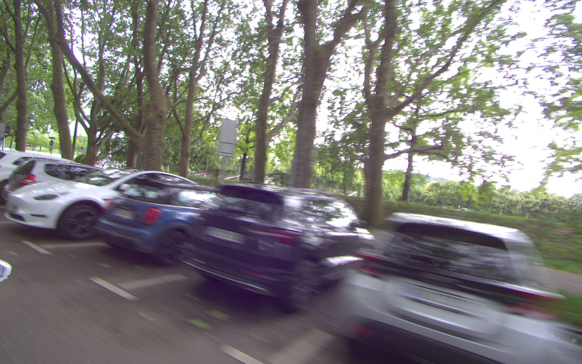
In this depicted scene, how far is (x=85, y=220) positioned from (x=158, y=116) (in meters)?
6.85

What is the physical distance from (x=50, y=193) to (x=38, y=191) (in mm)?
332

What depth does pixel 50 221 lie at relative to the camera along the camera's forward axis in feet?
18.4

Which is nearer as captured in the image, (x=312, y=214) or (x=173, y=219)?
(x=312, y=214)

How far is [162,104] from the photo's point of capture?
12014mm

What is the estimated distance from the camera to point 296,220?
3646 mm

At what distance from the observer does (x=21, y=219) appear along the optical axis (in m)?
5.60

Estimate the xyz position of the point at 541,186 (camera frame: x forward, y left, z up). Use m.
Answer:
(20.17, -16.80, 0.26)

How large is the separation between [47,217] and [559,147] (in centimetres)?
2868

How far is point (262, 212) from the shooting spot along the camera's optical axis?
3.55 metres

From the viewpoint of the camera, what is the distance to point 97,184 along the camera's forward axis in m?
6.45

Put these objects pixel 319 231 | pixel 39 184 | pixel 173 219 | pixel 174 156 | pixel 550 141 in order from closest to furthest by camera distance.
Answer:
pixel 319 231, pixel 173 219, pixel 39 184, pixel 550 141, pixel 174 156

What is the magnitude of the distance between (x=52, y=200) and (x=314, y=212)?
16.6 ft

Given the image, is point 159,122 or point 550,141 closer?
point 159,122

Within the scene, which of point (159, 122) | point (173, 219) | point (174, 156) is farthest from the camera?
point (174, 156)

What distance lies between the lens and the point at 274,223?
11.6 ft

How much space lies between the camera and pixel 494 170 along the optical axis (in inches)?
884

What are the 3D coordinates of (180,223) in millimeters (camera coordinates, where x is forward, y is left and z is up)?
(5192, 1945, -553)

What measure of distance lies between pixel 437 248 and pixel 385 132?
11.4 meters

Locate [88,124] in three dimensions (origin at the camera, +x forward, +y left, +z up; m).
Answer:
(28.85, 19.69, 6.13)

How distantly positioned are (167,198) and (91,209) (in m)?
2.18

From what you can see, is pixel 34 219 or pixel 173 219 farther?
pixel 34 219

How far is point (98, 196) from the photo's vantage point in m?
6.25
